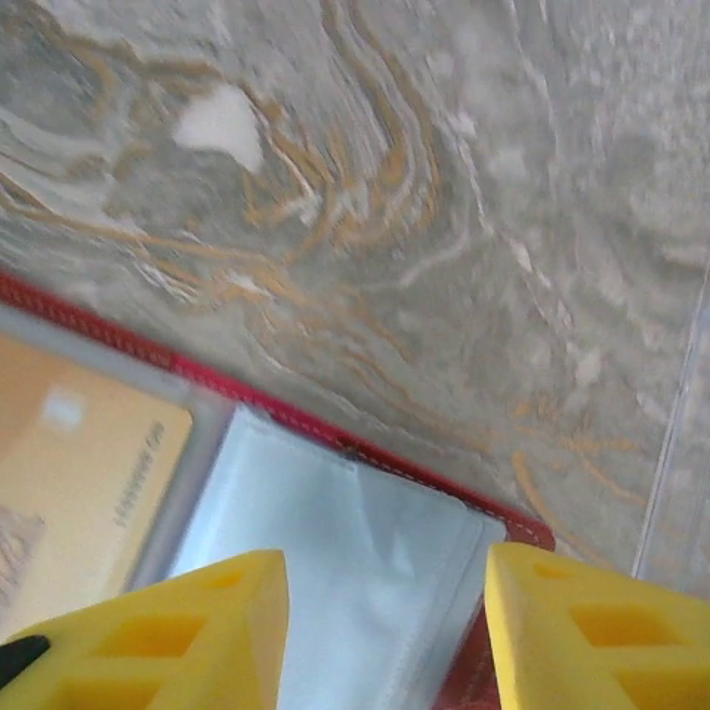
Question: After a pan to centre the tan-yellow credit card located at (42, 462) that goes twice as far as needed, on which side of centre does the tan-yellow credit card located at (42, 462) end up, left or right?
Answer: Right

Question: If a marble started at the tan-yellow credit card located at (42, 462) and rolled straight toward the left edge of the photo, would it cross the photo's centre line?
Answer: No

